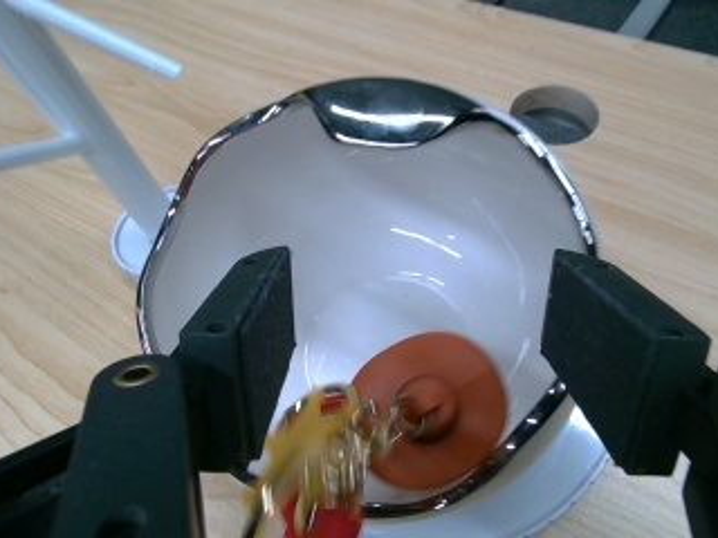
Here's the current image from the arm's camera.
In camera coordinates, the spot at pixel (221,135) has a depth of 0.152 metres.
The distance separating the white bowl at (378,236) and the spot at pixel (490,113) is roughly 0.081 metres.
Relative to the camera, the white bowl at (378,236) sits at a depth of 0.197 metres.
